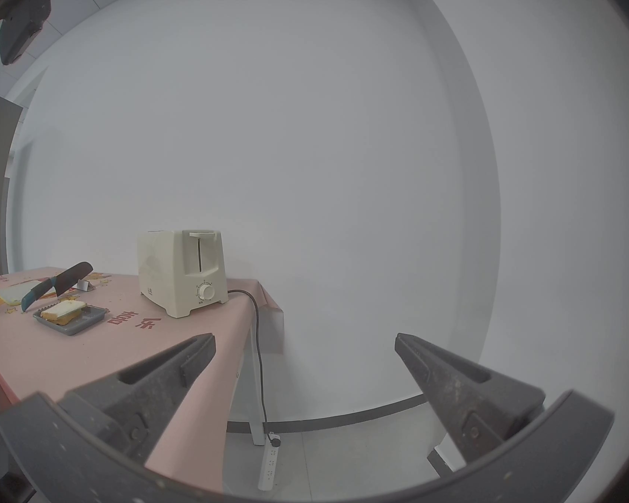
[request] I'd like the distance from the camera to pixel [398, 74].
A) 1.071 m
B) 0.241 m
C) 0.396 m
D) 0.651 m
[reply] D)
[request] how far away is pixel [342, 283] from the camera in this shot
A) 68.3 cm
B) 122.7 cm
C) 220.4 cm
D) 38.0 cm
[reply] A)
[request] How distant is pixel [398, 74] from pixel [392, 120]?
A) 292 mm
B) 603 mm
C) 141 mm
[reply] A)
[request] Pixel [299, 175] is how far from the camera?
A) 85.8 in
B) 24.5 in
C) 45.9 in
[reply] B)
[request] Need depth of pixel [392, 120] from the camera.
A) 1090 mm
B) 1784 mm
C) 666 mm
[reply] C)
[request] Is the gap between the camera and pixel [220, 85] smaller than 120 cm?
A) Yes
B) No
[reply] A)
